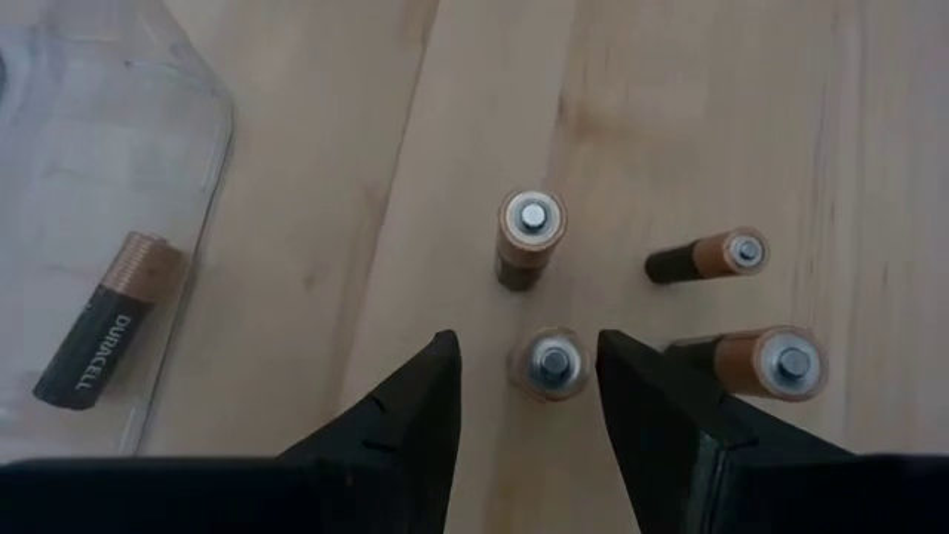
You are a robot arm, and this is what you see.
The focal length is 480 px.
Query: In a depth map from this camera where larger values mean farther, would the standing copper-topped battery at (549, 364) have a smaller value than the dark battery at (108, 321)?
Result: Yes.
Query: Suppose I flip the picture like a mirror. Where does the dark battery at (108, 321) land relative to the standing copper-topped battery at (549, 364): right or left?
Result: Right.
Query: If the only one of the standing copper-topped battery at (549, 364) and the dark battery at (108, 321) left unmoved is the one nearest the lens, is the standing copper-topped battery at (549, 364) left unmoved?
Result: Yes.
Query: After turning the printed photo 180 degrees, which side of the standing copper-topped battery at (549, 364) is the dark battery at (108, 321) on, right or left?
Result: Right.
